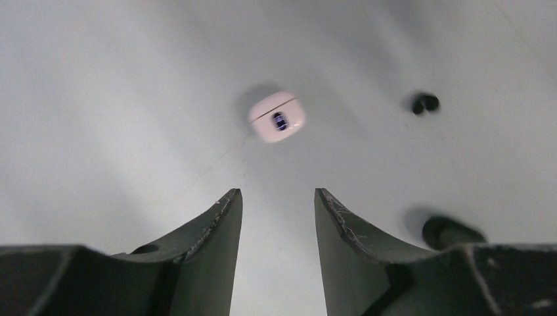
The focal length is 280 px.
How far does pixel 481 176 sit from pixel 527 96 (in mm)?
99

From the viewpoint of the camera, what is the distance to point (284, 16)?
30.1 cm

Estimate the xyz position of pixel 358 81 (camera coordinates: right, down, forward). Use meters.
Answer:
(0.083, -0.082, 0.303)

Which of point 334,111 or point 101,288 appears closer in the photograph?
point 101,288

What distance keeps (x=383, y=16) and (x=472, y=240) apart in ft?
0.823

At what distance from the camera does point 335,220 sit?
0.099 metres

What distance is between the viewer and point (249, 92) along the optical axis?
0.304 m

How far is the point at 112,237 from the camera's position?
1.025ft

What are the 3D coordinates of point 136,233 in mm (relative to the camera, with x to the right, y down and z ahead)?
(-160, 83, 312)

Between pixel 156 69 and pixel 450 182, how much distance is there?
0.342 metres

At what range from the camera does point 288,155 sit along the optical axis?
30.7 centimetres

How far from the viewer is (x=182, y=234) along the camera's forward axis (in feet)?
0.284

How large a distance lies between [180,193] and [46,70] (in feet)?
0.651

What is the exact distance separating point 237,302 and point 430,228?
0.737ft

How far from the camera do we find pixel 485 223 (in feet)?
1.015

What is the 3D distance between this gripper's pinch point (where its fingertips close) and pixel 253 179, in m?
0.162

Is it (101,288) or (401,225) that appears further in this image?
(401,225)

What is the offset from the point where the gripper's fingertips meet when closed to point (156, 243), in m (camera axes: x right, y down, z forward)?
(-0.033, 0.005, -0.070)

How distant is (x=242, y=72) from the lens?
304 millimetres

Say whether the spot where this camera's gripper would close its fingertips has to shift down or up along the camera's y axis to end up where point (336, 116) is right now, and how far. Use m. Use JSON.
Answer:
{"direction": "up", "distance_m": 0.064}

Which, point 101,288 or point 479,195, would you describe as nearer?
point 101,288

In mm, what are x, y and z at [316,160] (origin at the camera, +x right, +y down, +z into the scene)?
(39, 2, 307)

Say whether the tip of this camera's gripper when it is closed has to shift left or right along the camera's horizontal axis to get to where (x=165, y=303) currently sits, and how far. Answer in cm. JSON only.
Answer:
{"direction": "left", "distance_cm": 2.2}

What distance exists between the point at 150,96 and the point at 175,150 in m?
0.064

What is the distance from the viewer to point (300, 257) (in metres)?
0.312
